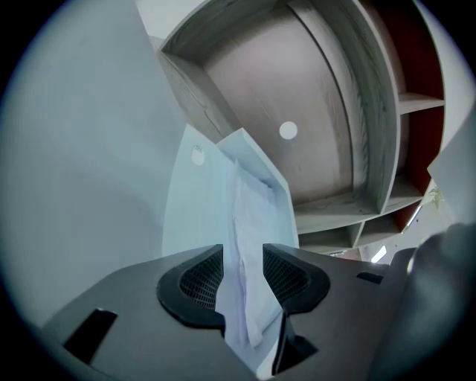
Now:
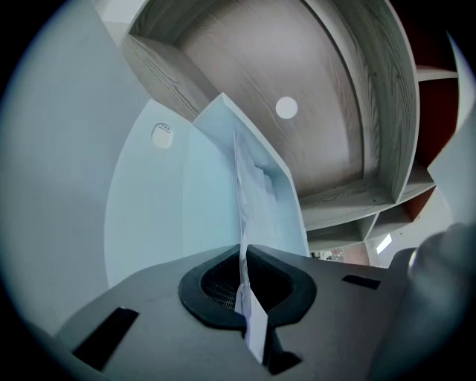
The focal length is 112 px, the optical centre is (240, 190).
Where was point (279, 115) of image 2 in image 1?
[281, 136]
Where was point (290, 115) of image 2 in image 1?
[291, 136]
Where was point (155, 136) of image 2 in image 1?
[192, 155]
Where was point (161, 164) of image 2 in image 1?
[199, 177]
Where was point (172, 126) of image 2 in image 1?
[203, 147]
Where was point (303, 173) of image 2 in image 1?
[299, 185]
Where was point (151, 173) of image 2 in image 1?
[194, 183]
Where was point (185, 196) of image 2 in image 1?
[214, 199]
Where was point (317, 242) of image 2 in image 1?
[311, 247]
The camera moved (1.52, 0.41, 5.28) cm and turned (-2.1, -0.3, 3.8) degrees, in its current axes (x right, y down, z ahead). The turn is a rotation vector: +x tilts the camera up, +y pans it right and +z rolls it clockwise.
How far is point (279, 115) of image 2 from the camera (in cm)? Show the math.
In image 1: (281, 136)
Lens distortion: too large to triangulate
Depth ≈ 22.5 cm
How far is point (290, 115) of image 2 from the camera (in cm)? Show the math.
In image 1: (291, 136)
Lens distortion: too large to triangulate
Depth ≈ 21.9 cm
